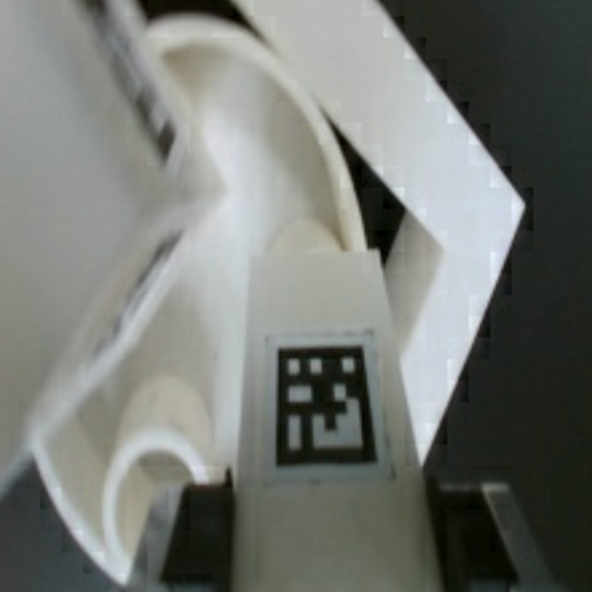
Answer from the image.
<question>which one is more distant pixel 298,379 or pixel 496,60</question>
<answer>Pixel 496,60 lies farther out.</answer>
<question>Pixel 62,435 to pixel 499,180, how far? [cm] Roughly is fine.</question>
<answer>It's about 15cm.</answer>
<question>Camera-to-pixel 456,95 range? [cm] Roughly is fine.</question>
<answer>I'd say 16cm.</answer>
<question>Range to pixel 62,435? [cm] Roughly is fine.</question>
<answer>Roughly 14cm from the viewpoint.</answer>
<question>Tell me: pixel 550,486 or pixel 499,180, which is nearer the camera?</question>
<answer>Pixel 499,180 is closer to the camera.</answer>
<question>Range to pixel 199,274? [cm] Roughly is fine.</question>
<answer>Close to 14cm.</answer>
